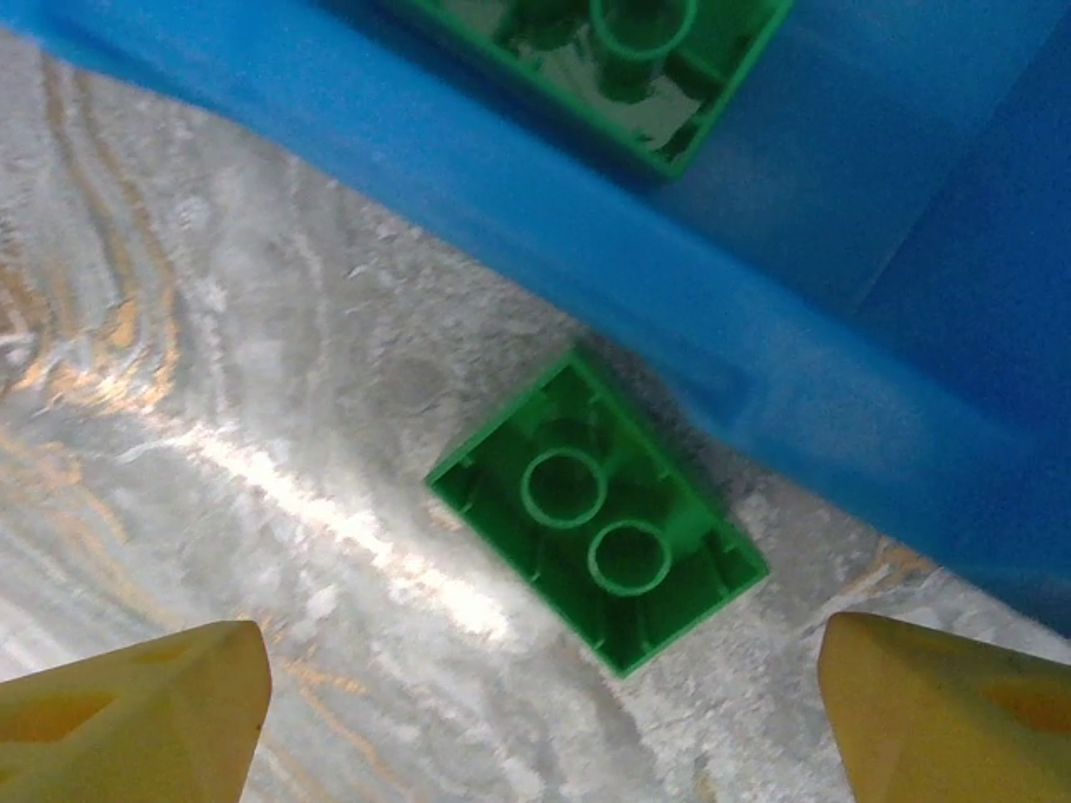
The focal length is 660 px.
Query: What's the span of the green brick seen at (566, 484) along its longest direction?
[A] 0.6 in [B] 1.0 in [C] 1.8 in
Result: C
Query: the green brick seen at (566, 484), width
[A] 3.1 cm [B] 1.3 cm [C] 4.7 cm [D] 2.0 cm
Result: A
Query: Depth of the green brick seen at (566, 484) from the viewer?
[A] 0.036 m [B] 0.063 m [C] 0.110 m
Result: C
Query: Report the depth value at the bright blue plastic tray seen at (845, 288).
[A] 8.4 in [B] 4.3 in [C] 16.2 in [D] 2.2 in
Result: B
